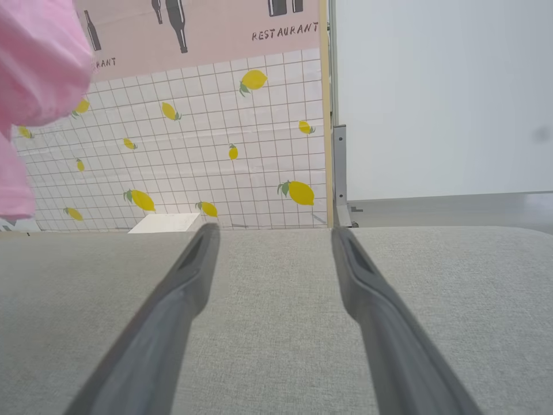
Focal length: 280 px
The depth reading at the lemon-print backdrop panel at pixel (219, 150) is 0.89 m.
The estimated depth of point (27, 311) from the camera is 0.33 m.
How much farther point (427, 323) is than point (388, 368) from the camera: 0.19 m.
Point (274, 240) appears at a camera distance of 0.42 m.
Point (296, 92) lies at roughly 0.77 m from the camera.
